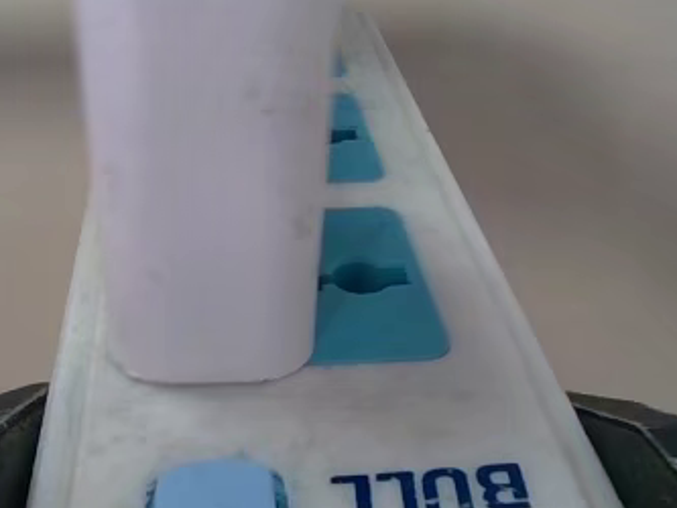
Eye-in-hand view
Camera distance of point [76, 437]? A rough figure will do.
7cm
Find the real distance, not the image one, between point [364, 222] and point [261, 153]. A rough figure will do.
4cm
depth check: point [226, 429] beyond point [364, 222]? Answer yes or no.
no
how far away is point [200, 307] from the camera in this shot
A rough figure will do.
8cm
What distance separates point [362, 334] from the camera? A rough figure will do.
9cm
